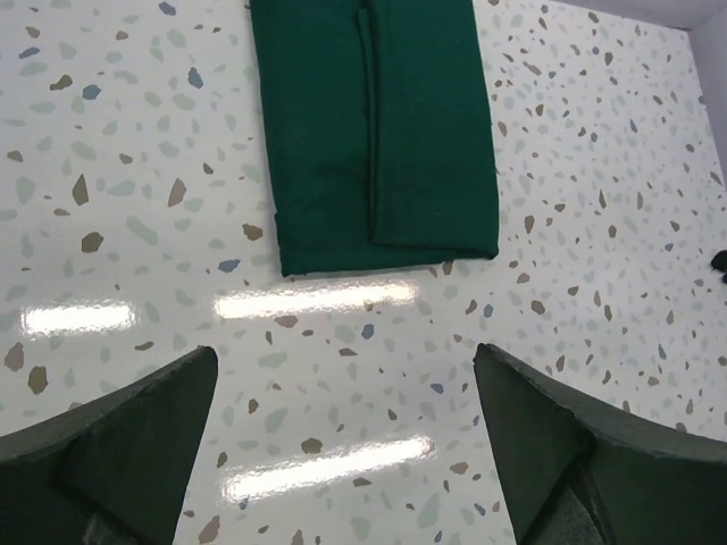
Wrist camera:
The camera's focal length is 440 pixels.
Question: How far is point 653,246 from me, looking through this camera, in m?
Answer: Approximately 0.62m.

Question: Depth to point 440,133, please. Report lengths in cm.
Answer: Approximately 46cm.

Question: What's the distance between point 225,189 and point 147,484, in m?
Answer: Approximately 0.35m.

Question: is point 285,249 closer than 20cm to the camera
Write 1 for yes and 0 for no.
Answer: 0

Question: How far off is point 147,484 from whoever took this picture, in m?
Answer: Approximately 0.10m.

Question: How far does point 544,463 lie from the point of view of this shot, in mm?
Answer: Approximately 93mm.

